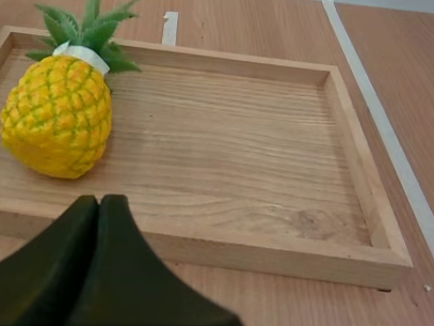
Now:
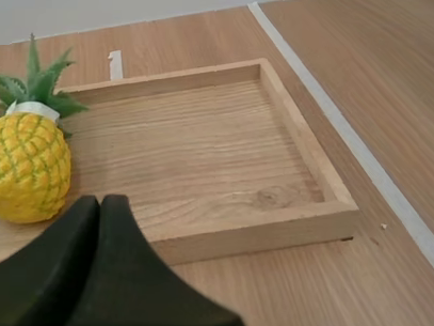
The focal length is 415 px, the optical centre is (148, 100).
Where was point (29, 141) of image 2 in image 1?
[77, 93]
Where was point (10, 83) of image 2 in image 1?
[64, 21]
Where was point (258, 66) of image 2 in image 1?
[327, 74]
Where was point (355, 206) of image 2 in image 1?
[410, 263]
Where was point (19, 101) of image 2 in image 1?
[72, 43]
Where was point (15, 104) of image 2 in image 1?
[67, 45]
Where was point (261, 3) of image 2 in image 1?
[337, 3]
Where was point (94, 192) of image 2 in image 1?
[125, 161]
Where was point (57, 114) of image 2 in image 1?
[107, 68]
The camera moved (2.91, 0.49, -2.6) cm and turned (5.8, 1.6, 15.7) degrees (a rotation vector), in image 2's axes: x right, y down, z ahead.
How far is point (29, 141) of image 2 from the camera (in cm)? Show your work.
In image 1: (77, 93)
Lens distortion: small
With the camera's turn undone = (77, 93) rotated by (-5.8, -1.6, -15.7) degrees = (71, 156)
Parallax in x = 71 - 29 = 42 px
Pixels from centre = 71 - 148 = -77 px
Depth = (focal length * move right - pixels from centre * move ahead) / parallax = (415 * 2.91 - (-77) * (-2.6)) / 42 = (1207.65 - 200.2) / 42 = 1007.45 / 42 = 24.0 cm
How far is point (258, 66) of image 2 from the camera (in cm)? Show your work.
In image 1: (327, 74)
Lens distortion: small
With the camera's turn undone = (327, 74) rotated by (-5.8, -1.6, -15.7) degrees = (305, 71)
Parallax in x = 305 - 258 = 47 px
Pixels from centre = 305 - 148 = 157 px
Depth = (focal length * move right - pixels from centre * move ahead) / parallax = (415 * 2.91 - 157 * (-2.6)) / 47 = (1207.65 - (-408.2)) / 47 = 1615.85 / 47 = 34.4 cm
